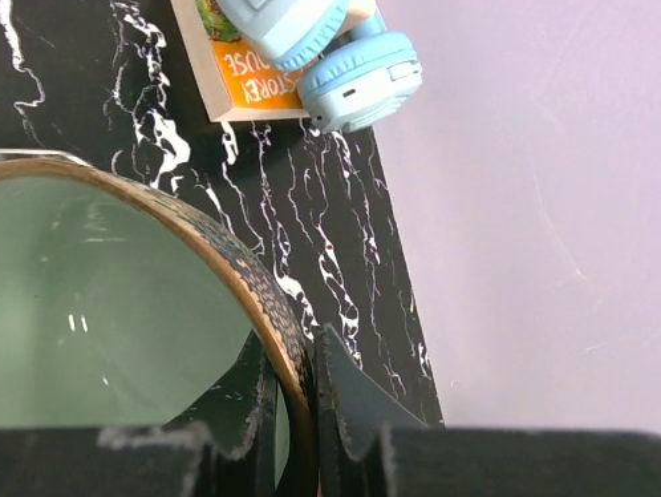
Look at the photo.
<question>Would you say the spot at (655, 153) or the spot at (246, 453) is farther from the camera?
Options: the spot at (246, 453) | the spot at (655, 153)</question>
<answer>the spot at (655, 153)</answer>
<question>Q: distance between the spot at (230, 48) and the spot at (655, 153)?
Options: 20.6 in | 14.3 in | 29.7 in | 9.9 in</question>
<answer>14.3 in</answer>
<question>closer to camera: the spot at (101, 392) or the spot at (376, 338)?
Options: the spot at (376, 338) | the spot at (101, 392)</question>
<answer>the spot at (101, 392)</answer>
<question>Is the distance from the camera to the spot at (290, 352) smaller than the distance from the camera to the spot at (230, 48)?
Options: Yes | No</question>
<answer>Yes</answer>
<question>Please tell me the depth of the spot at (386, 274) as seen from the camera.
Options: 31.3 in | 20.5 in</question>
<answer>20.5 in</answer>
